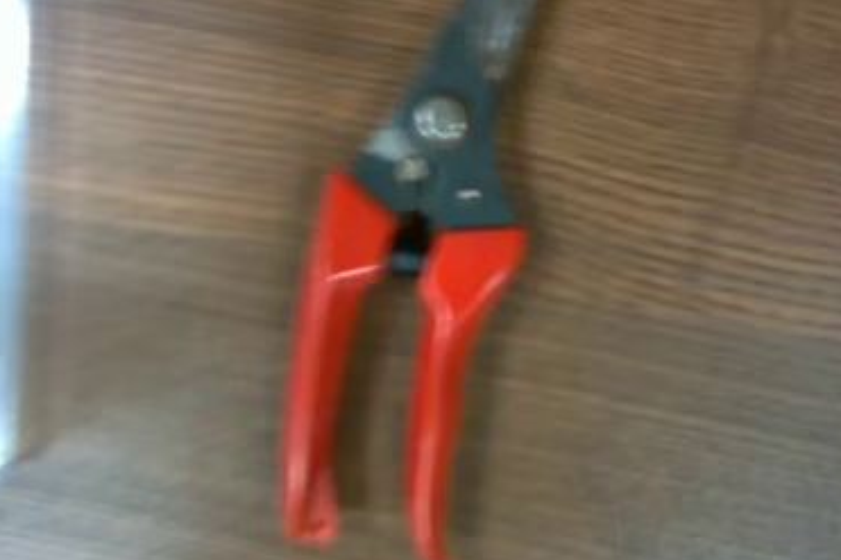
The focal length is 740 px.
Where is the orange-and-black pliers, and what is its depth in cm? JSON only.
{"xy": [415, 218], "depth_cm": 18.1}
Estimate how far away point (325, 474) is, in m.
0.20
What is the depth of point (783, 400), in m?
0.20
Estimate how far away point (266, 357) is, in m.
0.20
